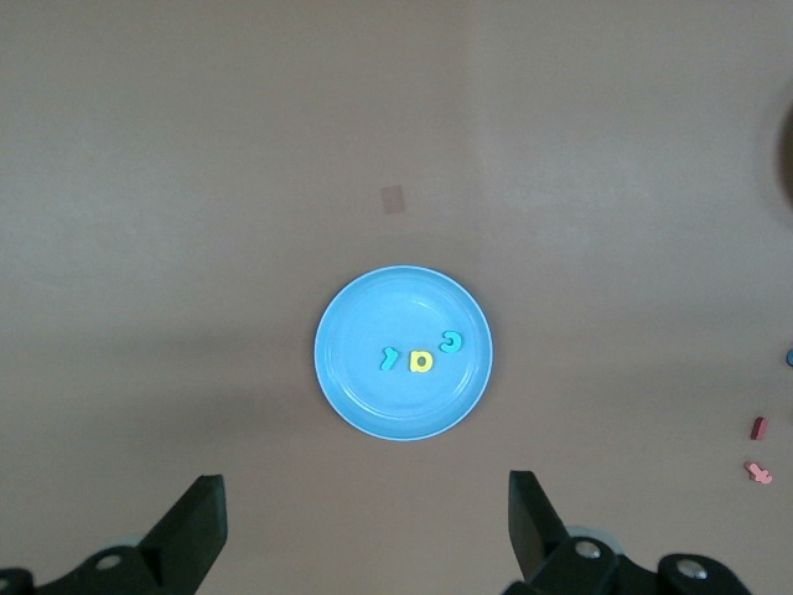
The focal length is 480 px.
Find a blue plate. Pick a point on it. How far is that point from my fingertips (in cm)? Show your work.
Where the fingertips would meet: at (370, 484), depth ≈ 16.4 cm
Blue plate: at (403, 347), depth ≈ 55.2 cm
Forward = object depth − fingertip depth = 55.2 − 16.4 = 38.8 cm
Right of the fingertips ≈ 1.4 cm
Down from the fingertips ≈ -1.1 cm
Distance = √(forward² + right² + down²) = √(38.8² + 1.4² + (-1.1)²) = 38.8 cm
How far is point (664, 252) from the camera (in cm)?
55.5
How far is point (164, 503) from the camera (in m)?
0.567
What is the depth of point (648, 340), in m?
0.565
